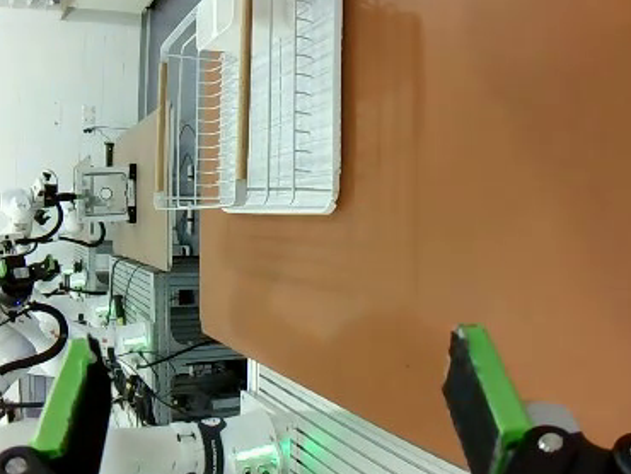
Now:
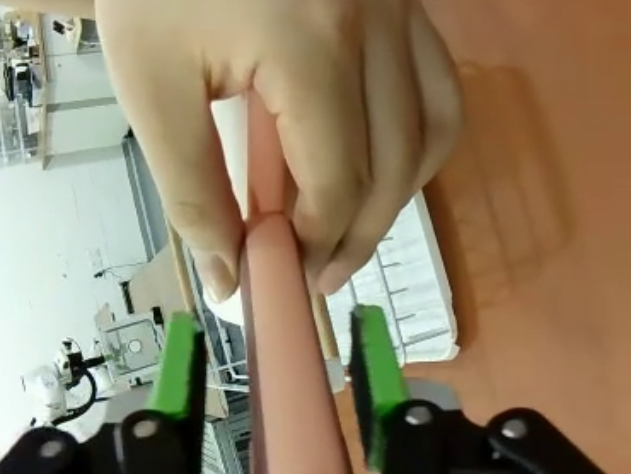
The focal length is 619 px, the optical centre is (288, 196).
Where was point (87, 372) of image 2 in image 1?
[58, 205]
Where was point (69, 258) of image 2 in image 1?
[64, 108]
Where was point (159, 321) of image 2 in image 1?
[133, 176]
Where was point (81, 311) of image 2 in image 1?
[64, 158]
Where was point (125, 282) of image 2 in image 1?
[111, 143]
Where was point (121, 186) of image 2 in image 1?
[131, 53]
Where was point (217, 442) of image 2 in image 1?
[154, 292]
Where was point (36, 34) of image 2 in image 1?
out of view
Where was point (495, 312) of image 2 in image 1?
[364, 184]
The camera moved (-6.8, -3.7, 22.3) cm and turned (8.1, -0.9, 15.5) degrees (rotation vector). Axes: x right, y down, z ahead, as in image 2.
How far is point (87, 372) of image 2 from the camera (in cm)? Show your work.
Match in image 1: (58, 205)
Lens distortion: too large to triangulate
Depth by eye ≈ 206.0 cm
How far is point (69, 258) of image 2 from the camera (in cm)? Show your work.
Match in image 1: (64, 108)
Lens distortion: too large to triangulate
Depth by eye ≈ 554.4 cm
